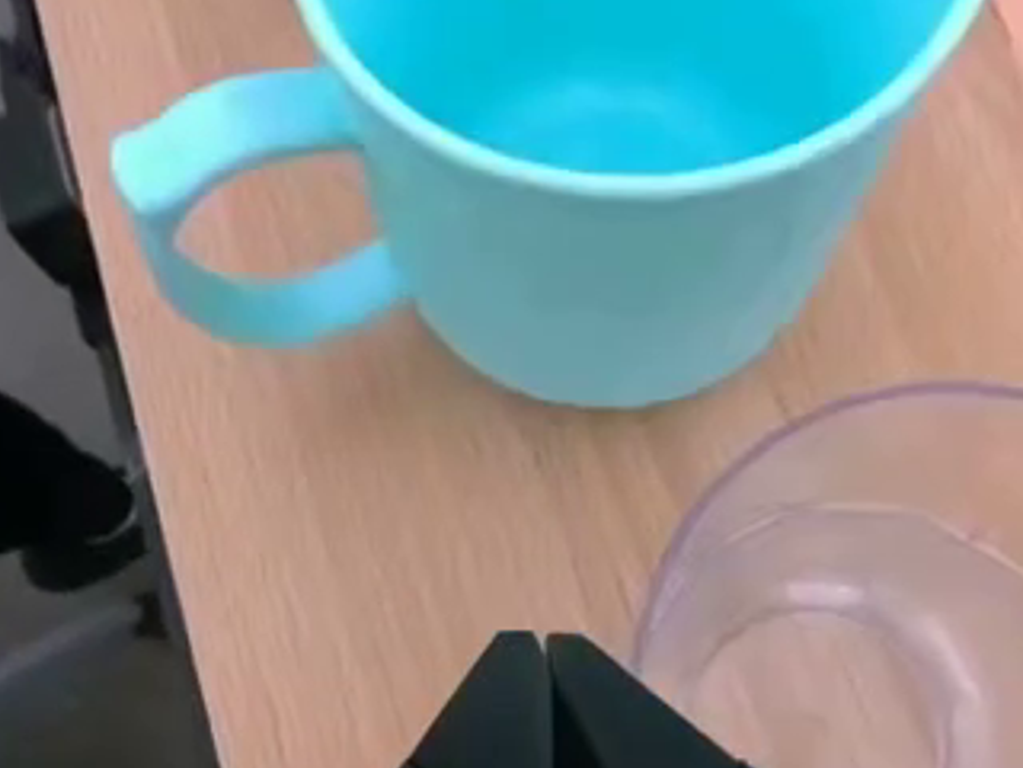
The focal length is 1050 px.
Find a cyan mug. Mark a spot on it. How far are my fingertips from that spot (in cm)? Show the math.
Where the fingertips would meet: at (561, 677), depth ≈ 10.9 cm
Cyan mug: at (612, 84), depth ≈ 20.2 cm
Ahead = object depth - fingertip depth = 20.2 - 10.9 = 9.3 cm
Right of the fingertips ≈ 1.9 cm
Down from the fingertips ≈ -9.9 cm
Straight-line distance = sqrt(ahead^2 + right^2 + down^2) = sqrt(9.3^2 + 1.9^2 + (-9.9)^2) = 13.7 cm
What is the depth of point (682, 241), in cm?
12.5
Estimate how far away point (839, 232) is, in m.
0.150
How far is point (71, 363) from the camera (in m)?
1.322
